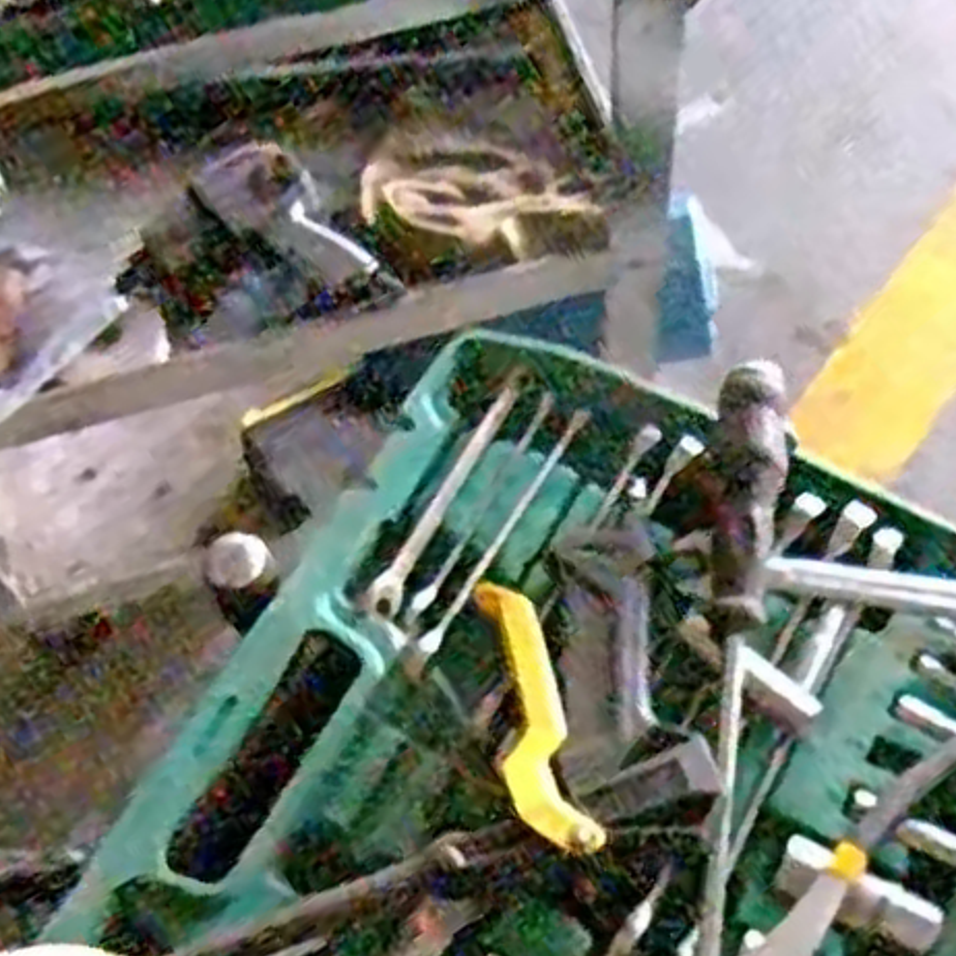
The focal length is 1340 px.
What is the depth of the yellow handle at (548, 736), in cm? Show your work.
Opposite edges: (482, 583), (567, 853)
Actual size ≈ 11.3 cm
Size in the image = √((567 − 482)² + (853 − 583)²) = 283 px
Distance from the camera = focal length × actual size ÷ size in the image = 1340 × 11.3 ÷ 283 = 53.5 cm
